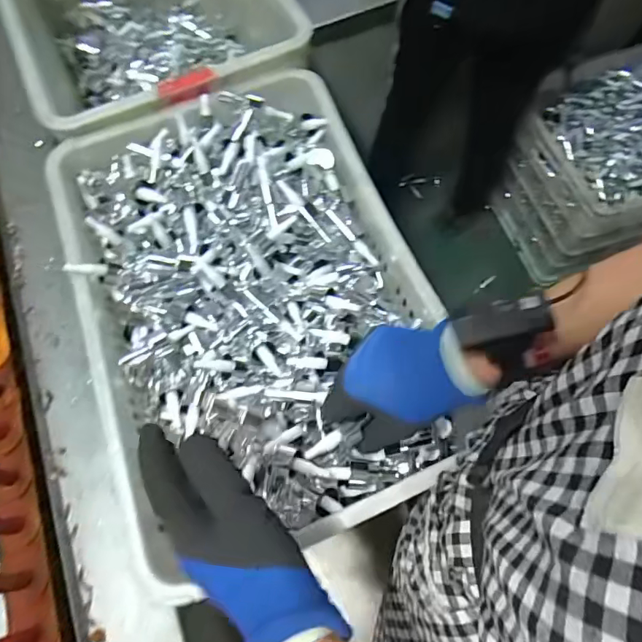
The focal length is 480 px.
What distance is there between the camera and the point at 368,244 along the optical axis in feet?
1.940

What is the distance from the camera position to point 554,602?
0.597ft

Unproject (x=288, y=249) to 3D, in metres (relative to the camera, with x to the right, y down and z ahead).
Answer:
(-0.039, -0.085, 0.573)

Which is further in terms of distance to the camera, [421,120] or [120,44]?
[421,120]

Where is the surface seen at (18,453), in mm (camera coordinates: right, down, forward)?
(-334, 146, 530)

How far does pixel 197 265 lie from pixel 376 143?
1107 mm

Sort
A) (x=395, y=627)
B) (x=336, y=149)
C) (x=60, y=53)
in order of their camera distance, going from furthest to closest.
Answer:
(x=60, y=53)
(x=336, y=149)
(x=395, y=627)

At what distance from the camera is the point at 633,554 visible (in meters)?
0.164

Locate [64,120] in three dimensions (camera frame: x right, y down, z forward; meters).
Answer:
(-0.310, -0.242, 0.576)

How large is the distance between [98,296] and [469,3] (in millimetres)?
838

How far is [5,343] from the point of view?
583mm

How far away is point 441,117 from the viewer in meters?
1.465

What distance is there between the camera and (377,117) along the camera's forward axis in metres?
1.376

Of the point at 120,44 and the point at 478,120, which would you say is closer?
the point at 120,44

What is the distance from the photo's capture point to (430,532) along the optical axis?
374 mm

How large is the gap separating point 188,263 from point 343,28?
85.4cm

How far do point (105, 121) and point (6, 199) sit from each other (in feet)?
0.931

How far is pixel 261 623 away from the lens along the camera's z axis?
0.281m

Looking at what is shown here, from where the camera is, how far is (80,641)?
476mm

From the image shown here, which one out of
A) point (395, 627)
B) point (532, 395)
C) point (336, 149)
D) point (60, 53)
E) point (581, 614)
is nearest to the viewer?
point (581, 614)

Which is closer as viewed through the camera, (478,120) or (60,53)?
(60,53)

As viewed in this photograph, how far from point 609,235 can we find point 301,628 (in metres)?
1.374

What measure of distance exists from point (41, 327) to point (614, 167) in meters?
1.422
